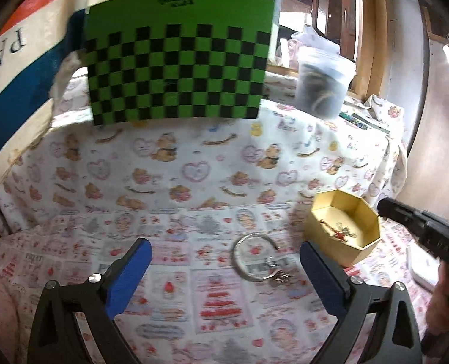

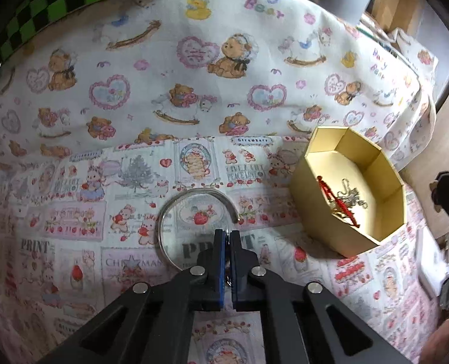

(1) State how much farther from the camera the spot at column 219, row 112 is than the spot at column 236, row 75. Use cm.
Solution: 3.1
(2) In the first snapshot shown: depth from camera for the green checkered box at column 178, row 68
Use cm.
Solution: 13.3
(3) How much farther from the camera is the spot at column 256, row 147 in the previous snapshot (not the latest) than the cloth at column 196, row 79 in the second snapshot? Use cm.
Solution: 9.9
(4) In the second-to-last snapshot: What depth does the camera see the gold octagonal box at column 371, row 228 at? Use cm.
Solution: 21.8
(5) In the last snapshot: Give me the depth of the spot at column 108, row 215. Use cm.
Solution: 12.3
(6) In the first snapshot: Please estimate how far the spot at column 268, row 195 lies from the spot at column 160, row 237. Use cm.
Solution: 17.0
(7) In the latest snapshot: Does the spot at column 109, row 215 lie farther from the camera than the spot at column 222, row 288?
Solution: Yep
